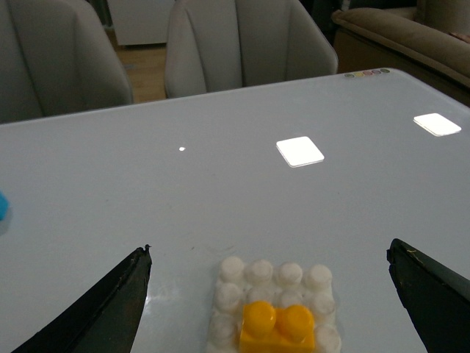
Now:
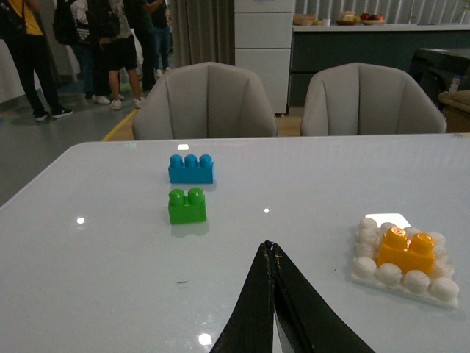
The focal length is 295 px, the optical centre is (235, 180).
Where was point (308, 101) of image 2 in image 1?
[170, 43]
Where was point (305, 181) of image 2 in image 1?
[157, 183]
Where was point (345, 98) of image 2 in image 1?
[221, 33]
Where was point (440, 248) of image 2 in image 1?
[324, 300]
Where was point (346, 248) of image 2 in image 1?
[201, 317]
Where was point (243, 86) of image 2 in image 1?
[70, 24]
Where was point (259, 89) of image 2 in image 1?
[96, 28]
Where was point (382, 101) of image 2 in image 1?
[266, 33]
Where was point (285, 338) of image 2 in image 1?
on the gripper
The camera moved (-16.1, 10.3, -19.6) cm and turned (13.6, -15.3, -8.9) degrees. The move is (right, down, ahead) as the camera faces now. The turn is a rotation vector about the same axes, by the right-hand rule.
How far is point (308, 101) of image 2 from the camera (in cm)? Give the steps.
Match in image 1: (170, 43)
Lens distortion: small
Without the rotation = (170, 43) rotated by (-13.6, 15.3, 8.9) degrees = (266, 121)
Disparity in x = 266 - 308 = -42 px
Pixels from centre = 266 - 235 = 31 px
Depth = (focal length * move right - pixels from centre * move ahead) / disparity = (295 * (-16.1) - 31 * (-19.6)) / (-42) = (-4749.5 - (-607.6)) / (-42) = -4141.9 / (-42) = 98.6 cm
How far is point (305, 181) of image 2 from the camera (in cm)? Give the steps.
Match in image 1: (157, 183)
Lens distortion: small
Without the rotation = (157, 183) rotated by (-13.6, 15.3, 8.9) degrees = (232, 247)
Disparity in x = 232 - 305 = -73 px
Pixels from centre = 232 - 235 = -3 px
Depth = (focal length * move right - pixels from centre * move ahead) / disparity = (295 * (-16.1) - (-3) * (-19.6)) / (-73) = (-4749.5 - 58.8) / (-73) = -4808.3 / (-73) = 65.9 cm
